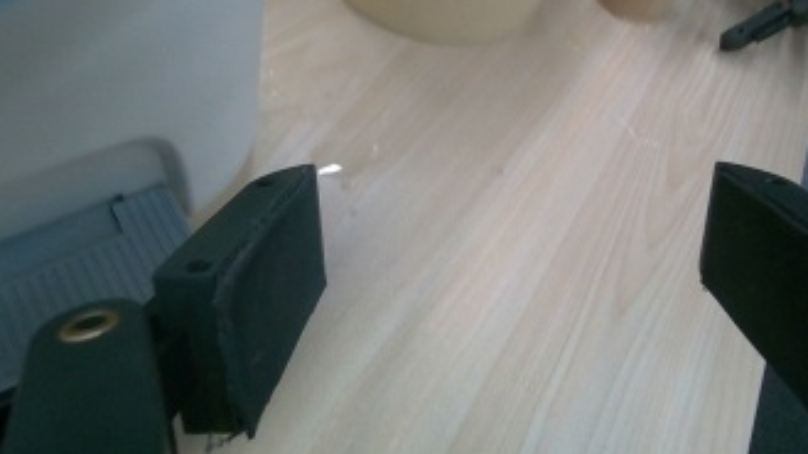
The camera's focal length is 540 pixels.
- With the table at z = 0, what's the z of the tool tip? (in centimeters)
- 11.0 cm
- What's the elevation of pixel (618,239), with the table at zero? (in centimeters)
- 0.0 cm
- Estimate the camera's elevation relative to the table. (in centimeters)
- 20.3 cm
